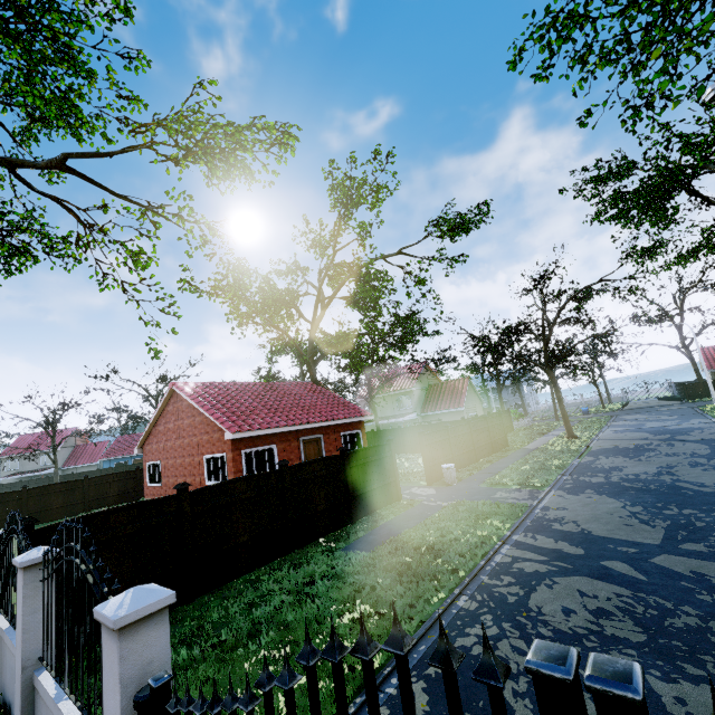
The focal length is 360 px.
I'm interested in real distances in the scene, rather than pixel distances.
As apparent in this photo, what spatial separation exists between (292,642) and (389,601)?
199 cm

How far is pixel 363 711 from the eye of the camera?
4.57 meters

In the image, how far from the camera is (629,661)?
0.91m

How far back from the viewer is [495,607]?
6406 mm

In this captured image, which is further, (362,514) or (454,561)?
(362,514)

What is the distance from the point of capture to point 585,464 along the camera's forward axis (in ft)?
57.0

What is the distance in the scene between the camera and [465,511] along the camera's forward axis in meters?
12.1

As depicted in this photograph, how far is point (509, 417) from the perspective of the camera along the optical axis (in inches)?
1490

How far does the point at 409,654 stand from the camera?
5.53 meters

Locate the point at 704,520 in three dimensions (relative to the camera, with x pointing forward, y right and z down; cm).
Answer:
(876, 850, 398)

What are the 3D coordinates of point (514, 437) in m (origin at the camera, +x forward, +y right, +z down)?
(32.25, 14.16, 7.21)

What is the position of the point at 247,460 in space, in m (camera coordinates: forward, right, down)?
(16.91, -5.20, 4.89)

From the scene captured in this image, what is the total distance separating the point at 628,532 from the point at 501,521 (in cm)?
308

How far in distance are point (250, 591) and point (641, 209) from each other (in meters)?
43.2

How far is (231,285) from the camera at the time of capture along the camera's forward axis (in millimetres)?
25203

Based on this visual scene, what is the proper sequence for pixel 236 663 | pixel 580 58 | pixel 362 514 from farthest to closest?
pixel 362 514, pixel 580 58, pixel 236 663

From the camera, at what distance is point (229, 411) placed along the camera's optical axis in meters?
18.1

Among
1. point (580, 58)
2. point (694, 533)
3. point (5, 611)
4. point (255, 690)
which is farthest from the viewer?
point (580, 58)

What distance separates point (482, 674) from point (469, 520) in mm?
11363

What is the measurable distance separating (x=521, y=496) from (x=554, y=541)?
4559 millimetres

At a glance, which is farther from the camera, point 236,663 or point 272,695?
point 236,663

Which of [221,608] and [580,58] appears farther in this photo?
[580,58]

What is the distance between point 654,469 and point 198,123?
22.6 m
